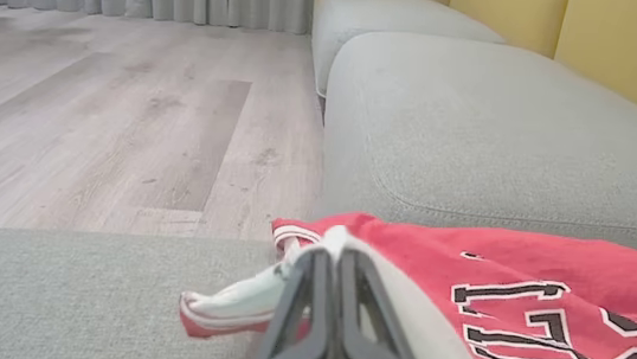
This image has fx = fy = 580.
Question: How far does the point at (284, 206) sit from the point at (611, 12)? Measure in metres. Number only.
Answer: 0.86

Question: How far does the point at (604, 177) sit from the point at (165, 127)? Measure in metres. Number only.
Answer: 1.37

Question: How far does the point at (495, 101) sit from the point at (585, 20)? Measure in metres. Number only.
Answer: 0.76

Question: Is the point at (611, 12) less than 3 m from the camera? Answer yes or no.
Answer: yes

